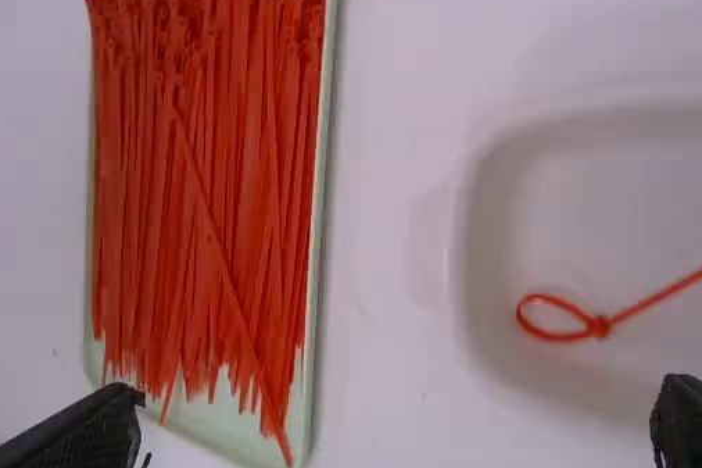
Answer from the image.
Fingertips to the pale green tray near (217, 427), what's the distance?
The gap is 36.6 cm.
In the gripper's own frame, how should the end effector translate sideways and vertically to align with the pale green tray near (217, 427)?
Move 13.7 cm to the left and 25.3 cm down.
